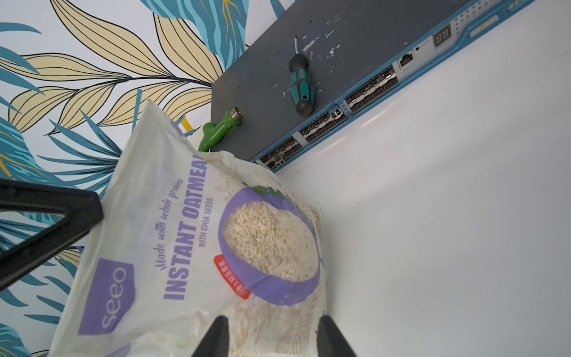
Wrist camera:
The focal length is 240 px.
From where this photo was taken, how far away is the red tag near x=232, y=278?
0.154 meters
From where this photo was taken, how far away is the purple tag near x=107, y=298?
0.110 meters
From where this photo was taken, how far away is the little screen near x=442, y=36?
0.267 meters
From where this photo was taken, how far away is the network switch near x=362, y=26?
0.323 meters
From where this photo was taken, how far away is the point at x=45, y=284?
0.637 meters
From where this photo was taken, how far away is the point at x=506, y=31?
0.258 meters
